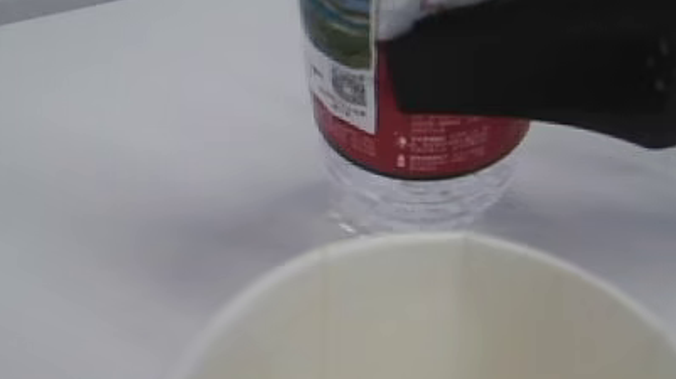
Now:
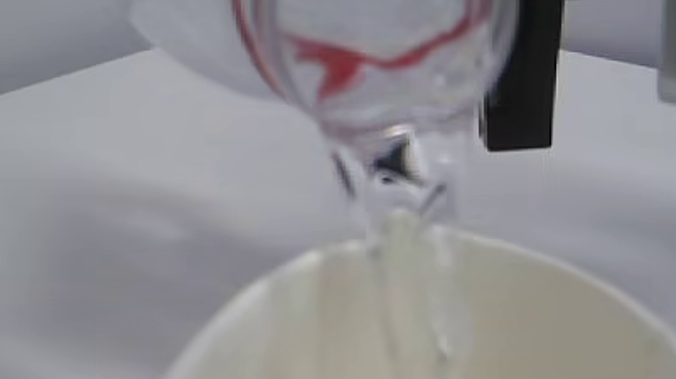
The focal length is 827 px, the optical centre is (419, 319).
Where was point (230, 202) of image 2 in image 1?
hidden
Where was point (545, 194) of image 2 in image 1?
hidden
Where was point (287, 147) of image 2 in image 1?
hidden
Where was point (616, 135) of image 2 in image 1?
out of view
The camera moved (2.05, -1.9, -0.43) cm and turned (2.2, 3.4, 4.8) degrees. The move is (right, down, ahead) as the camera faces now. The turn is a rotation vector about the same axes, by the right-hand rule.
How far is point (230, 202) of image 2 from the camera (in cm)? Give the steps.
Match in image 1: hidden, so can't triangulate
Depth by eye ~ 36.2 cm
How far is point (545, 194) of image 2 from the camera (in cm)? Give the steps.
Match in image 1: hidden, so can't triangulate
Depth by eye ~ 39.7 cm
